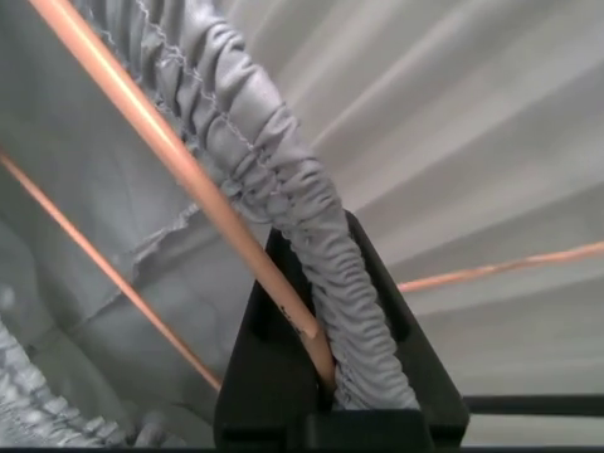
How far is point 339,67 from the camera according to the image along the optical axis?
1227 mm

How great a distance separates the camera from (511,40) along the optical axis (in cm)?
88.8

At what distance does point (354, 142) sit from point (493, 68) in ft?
1.45

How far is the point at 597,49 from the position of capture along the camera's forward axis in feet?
2.60

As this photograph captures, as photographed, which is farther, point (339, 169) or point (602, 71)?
point (339, 169)

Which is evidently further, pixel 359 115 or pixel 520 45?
pixel 359 115

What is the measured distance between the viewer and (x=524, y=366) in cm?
109.2

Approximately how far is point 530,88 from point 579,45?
4.33 inches

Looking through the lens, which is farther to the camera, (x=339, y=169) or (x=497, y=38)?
(x=339, y=169)

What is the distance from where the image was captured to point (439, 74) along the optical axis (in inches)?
40.07

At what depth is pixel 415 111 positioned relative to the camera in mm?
1100

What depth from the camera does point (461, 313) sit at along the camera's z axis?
1153 mm

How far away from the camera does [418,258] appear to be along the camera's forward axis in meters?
1.22

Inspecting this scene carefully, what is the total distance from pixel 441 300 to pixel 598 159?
521mm

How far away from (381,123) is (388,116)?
0.03 metres

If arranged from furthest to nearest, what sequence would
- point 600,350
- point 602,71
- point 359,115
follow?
point 359,115 > point 600,350 > point 602,71

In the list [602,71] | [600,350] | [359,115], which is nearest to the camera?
[602,71]

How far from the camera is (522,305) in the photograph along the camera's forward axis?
3.407ft

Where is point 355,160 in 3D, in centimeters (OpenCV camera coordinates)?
(16.8, -20.9, 129.9)

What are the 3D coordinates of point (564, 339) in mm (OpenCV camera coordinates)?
(630, 271, 1005)

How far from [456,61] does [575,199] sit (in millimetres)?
408

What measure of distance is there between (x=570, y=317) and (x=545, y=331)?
0.243 ft

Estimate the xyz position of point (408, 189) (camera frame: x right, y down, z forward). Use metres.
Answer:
(0.304, -0.107, 1.186)
